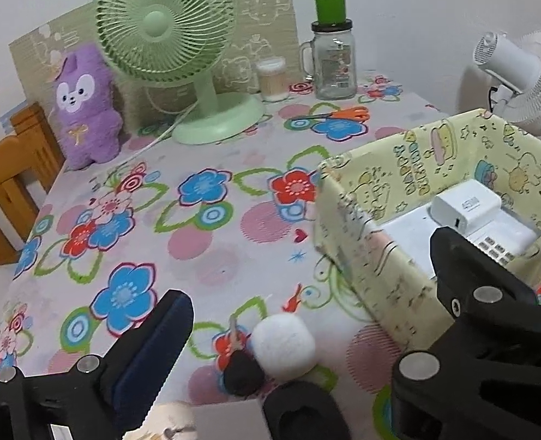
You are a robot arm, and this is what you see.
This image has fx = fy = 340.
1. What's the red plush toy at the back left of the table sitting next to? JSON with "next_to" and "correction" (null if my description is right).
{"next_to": "fan", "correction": "the plush toy is purple, not red"}
2. From the camera's point of view, is the point at (x=465, y=17) or the purple plush @ (x=84, y=106) farther away? Answer in a sentence.
The point at (x=465, y=17) sits farther back.
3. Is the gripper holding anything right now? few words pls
No, nothing between the fingers
4. Which has the larger depth value, the white round case @ (x=283, y=346) or the spot @ (x=308, y=426)? Answer in a sentence.
The white round case is farther.
5. What is the depth value of the point at (x=320, y=34) (cm)? Tell me briefly.
49.7 cm or so.
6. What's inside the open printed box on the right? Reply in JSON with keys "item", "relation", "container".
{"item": "white object", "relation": "in", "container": "open printed box"}
